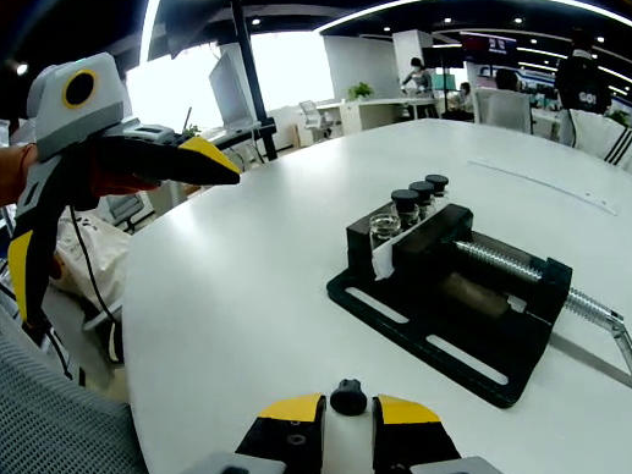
Query: Estimate how far from the lens the vise at (466,293) is.
Result: 13.0 cm
Query: Compare the depth of point (372,273) and point (525,109); which is closer to the camera?
Result: point (372,273)
Query: The loose rubber stopper at (350,396) is how far from the camera?
Result: 10.7 cm
Query: Depth order question: does point (169,108) come after point (169,268) going away from the camera? Reply YES or NO.
Result: YES
Query: Estimate depth: point (481,296).
Result: 12.6 cm
Query: How far into the scene is point (445,363), counting from the camera?
Result: 11.6 cm
Query: How far from the camera would you say point (521,204) is?
Result: 25.2 cm
Query: Using depth, how far is point (525,109) from the vise at (466,293)?
Result: 207.3 cm
